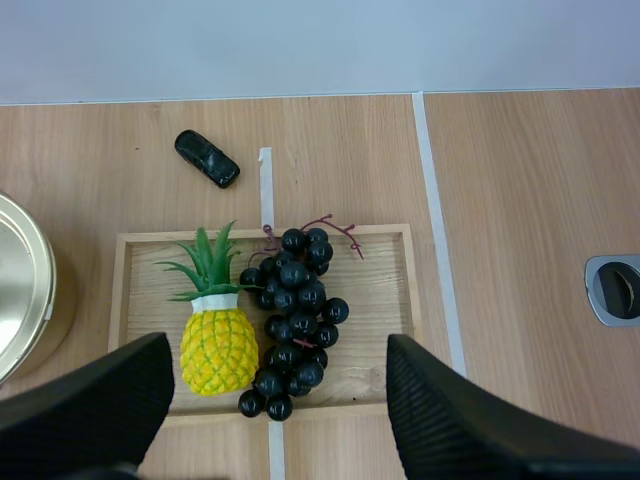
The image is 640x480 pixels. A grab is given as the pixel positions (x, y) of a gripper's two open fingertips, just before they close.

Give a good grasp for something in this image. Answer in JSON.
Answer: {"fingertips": [[191, 180], [225, 144]]}

